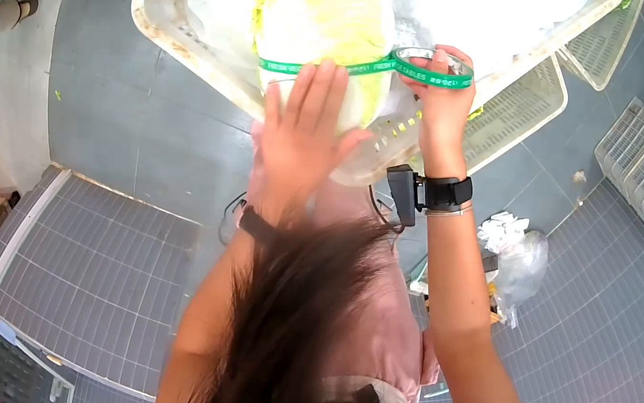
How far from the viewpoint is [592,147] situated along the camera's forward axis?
112.5 centimetres

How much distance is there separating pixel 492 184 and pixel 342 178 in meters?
1.252

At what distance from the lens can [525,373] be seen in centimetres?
137.4

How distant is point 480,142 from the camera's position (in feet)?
2.738

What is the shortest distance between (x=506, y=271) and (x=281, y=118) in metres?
1.828

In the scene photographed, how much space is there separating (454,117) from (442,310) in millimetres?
215

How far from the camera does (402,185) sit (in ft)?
1.052

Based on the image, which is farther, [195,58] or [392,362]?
[392,362]

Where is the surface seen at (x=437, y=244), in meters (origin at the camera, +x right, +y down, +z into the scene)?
(0.129, 0.047, 0.306)

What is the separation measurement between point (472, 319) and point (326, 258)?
243mm

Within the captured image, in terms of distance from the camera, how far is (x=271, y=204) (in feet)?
1.151

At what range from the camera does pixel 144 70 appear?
0.897 meters

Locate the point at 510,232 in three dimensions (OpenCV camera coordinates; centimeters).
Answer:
(115.4, 18.1, 150.9)

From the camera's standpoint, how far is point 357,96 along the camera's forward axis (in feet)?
0.909

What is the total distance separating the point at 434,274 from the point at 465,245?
0.051m

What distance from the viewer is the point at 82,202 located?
1063 millimetres

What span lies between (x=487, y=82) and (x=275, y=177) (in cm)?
29.7

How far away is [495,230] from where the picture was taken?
4.847 ft

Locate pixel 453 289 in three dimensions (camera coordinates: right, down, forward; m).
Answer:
(0.146, 0.097, 0.289)
